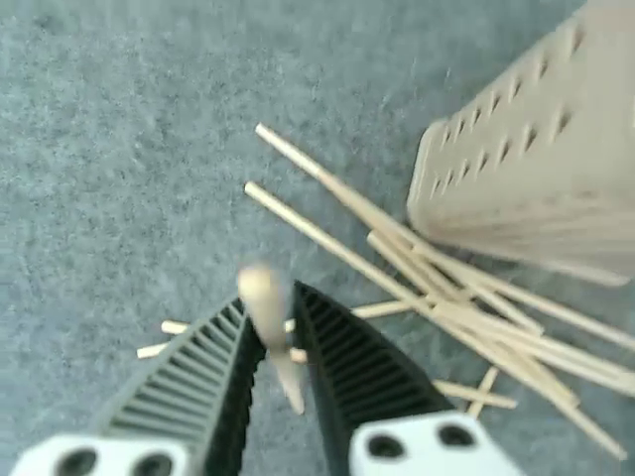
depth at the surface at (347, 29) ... 25.1 centimetres
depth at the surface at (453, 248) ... 24.1 centimetres
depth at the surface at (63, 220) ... 24.0 centimetres
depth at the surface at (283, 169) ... 24.4 centimetres
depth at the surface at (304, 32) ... 24.9 centimetres
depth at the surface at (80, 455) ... 7.1 centimetres
